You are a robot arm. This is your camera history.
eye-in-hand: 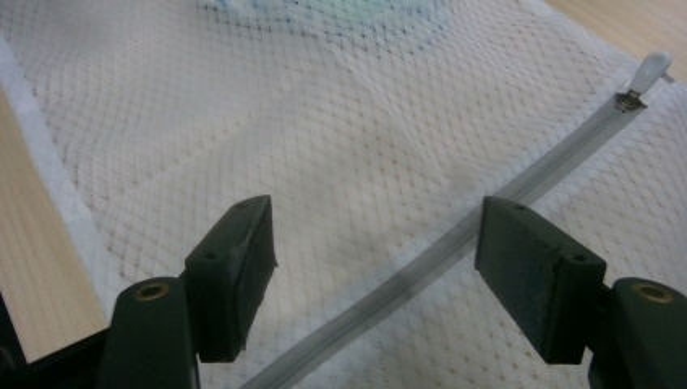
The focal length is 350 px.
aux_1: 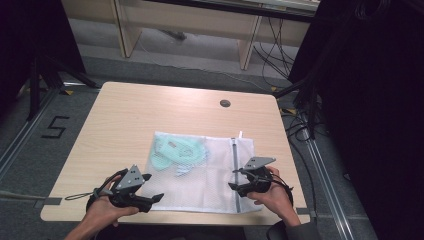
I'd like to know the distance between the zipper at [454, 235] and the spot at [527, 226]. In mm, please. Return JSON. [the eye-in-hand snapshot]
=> {"result_mm": 78}
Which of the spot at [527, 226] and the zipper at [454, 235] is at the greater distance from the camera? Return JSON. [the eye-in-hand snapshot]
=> {"result": "zipper at [454, 235]"}
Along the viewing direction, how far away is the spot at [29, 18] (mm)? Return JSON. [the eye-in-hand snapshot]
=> {"result_mm": 212}
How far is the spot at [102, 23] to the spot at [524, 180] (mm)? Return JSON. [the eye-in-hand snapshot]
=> {"result_mm": 255}
